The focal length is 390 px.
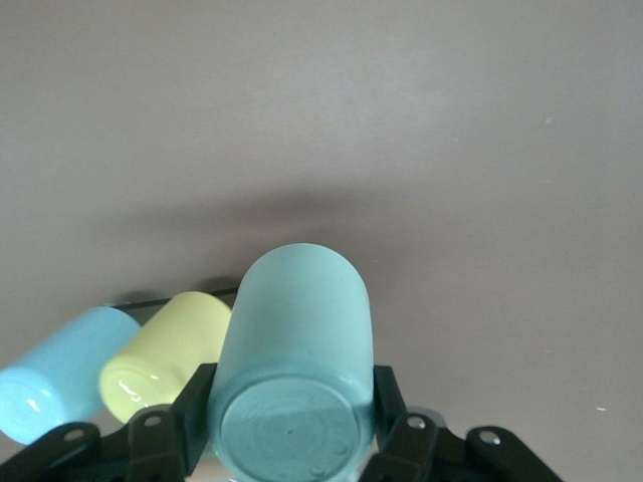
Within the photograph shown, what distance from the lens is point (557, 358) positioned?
1.357 feet

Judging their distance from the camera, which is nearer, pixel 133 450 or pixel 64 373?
pixel 133 450

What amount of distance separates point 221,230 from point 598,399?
446 mm

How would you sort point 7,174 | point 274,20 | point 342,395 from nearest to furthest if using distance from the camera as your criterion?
point 342,395
point 274,20
point 7,174

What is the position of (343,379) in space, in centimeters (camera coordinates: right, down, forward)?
(0.6, 4.4, 12.6)

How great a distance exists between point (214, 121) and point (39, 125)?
162 millimetres

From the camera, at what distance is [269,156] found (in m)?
0.363

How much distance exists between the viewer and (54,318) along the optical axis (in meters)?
0.399

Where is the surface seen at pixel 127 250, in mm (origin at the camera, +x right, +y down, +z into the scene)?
(-195, 8, 383)

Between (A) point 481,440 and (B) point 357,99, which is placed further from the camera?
(B) point 357,99

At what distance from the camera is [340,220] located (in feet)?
1.239

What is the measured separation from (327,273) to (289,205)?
20.4 cm

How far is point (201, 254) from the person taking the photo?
0.384m

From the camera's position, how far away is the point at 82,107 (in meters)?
0.352

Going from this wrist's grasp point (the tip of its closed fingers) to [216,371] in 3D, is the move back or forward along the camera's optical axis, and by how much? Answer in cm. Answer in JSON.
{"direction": "back", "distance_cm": 2.4}

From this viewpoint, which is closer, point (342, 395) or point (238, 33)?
point (342, 395)

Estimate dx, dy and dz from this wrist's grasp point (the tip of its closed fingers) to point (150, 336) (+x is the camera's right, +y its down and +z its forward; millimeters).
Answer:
(-106, 4, 96)

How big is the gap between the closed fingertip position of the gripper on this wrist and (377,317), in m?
0.247

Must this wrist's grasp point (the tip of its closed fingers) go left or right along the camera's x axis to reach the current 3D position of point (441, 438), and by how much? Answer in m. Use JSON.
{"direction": "right", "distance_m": 0.044}

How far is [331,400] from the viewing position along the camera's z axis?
0.125 metres

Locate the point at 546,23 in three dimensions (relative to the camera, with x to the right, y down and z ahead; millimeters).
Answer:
(195, -193, 339)

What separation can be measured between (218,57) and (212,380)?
298 mm

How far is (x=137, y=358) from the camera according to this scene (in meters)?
0.242

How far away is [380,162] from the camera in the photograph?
14.37 inches

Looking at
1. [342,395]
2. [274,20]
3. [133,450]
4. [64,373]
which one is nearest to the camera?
[133,450]

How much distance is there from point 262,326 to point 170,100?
288 mm

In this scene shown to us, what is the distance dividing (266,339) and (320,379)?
0.078ft
